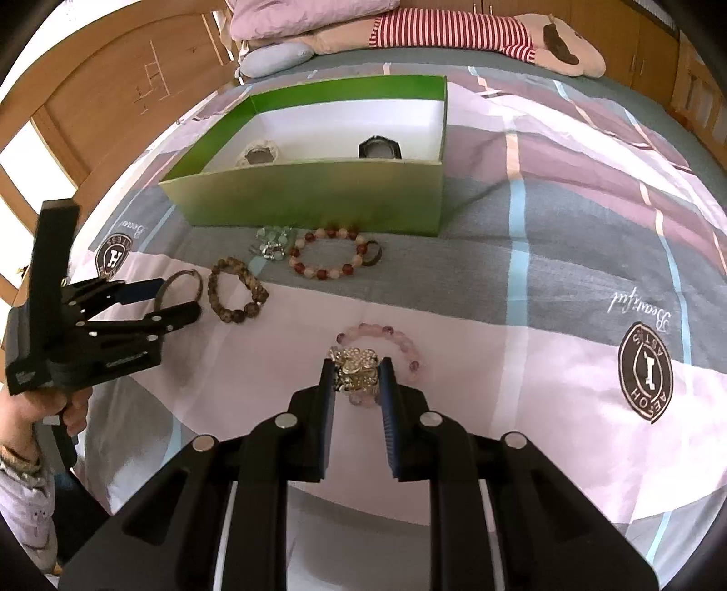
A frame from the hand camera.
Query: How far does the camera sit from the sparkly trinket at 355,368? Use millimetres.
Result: 125 mm
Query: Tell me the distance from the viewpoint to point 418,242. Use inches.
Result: 8.2 in
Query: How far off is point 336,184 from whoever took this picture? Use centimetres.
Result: 18.5 cm
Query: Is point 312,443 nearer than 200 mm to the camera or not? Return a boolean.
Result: true
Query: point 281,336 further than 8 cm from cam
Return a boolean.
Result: true
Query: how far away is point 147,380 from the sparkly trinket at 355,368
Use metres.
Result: 0.202 m
